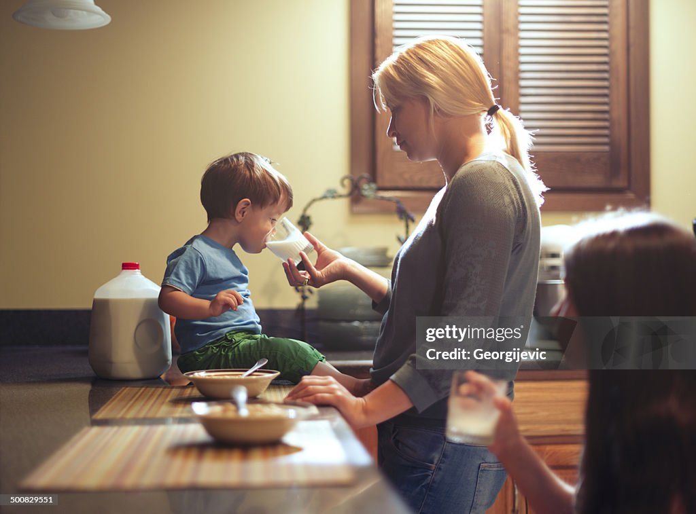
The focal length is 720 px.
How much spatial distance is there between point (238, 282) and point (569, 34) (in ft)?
5.31

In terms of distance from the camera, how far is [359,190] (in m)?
2.29

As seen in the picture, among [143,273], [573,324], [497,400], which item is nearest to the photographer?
[497,400]

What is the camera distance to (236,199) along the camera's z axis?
143cm

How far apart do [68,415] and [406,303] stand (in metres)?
0.53

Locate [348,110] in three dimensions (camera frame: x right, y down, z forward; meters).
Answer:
(0.00, -0.48, 2.38)

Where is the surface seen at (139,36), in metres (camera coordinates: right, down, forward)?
(-0.67, -0.71, 2.32)

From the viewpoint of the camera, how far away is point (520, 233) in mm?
1096

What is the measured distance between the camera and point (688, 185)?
2.47 meters

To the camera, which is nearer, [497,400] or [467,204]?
[497,400]

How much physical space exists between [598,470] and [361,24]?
182 cm

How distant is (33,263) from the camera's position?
7.51 ft

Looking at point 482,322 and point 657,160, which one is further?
point 657,160

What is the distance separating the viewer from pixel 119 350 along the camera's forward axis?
4.52 ft

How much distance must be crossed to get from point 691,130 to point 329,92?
1239 millimetres

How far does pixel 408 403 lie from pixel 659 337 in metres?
0.36

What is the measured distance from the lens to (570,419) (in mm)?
1942

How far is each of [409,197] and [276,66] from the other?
0.61 meters

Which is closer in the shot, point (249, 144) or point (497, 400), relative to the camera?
point (497, 400)

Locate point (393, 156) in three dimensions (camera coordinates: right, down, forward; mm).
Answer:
(150, -329, 2373)

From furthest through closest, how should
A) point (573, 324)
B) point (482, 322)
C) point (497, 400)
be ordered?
point (573, 324) > point (482, 322) > point (497, 400)

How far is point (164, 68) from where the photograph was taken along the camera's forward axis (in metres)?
2.33

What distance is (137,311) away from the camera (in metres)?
1.39
